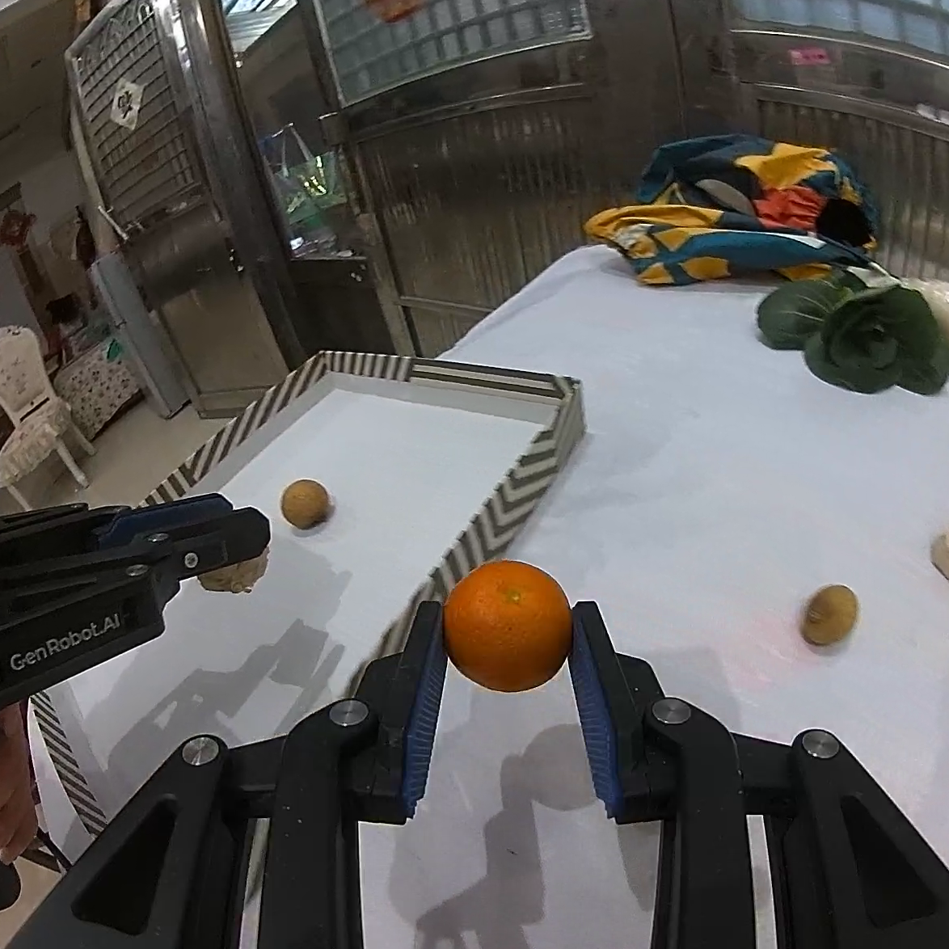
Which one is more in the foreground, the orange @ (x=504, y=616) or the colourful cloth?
orange
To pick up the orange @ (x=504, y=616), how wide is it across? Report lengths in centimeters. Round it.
3
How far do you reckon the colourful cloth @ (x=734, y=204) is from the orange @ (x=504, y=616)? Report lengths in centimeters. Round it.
57
